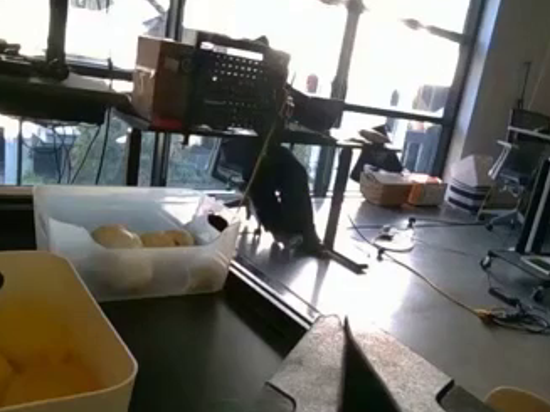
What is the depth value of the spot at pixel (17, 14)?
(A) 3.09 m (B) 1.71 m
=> A
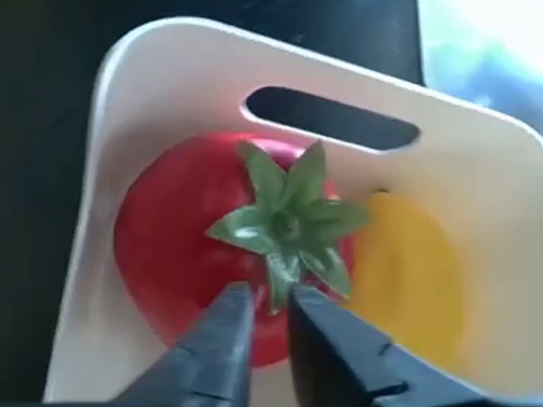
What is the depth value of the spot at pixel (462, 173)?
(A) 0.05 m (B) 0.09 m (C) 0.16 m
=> C
